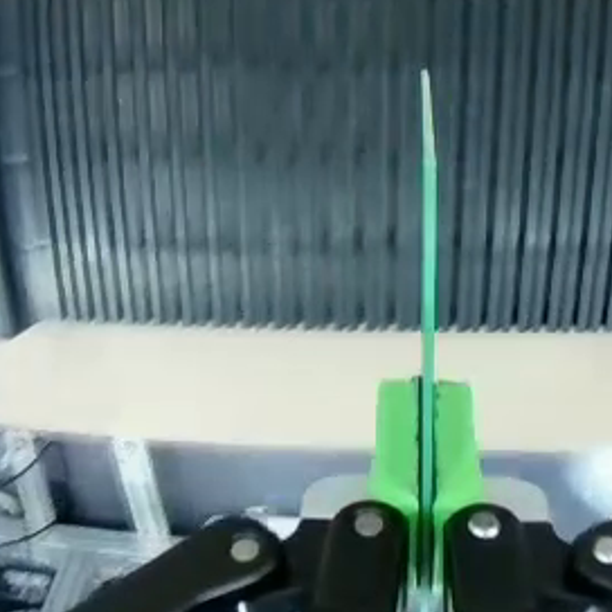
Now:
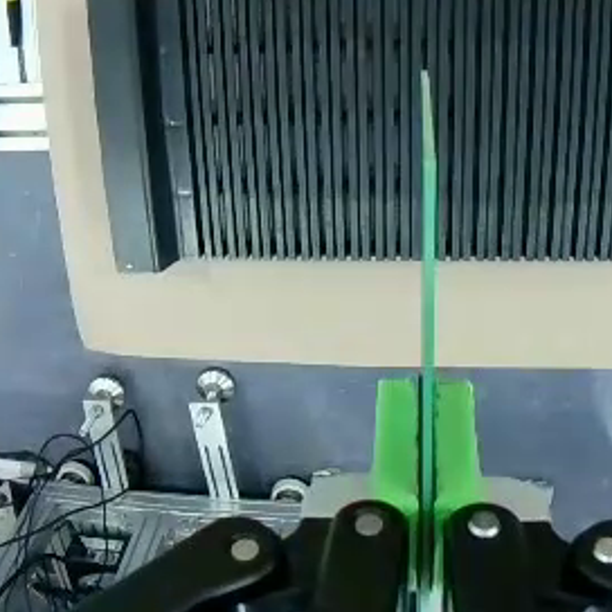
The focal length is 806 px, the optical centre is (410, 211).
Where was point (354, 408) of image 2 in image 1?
hidden
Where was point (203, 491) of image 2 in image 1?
[130, 527]
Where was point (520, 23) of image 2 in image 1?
[450, 39]
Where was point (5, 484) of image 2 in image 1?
out of view
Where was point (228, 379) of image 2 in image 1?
hidden
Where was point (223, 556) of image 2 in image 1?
on the gripper
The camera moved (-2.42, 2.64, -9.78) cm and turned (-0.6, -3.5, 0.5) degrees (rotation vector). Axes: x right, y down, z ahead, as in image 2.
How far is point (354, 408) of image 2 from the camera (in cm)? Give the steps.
Match in image 1: hidden, so can't triangulate
Depth by eye ≈ 163.2 cm
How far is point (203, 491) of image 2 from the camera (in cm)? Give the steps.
Match in image 1: (130, 527)
Lens distortion: too large to triangulate
Depth by eye ≈ 169.8 cm
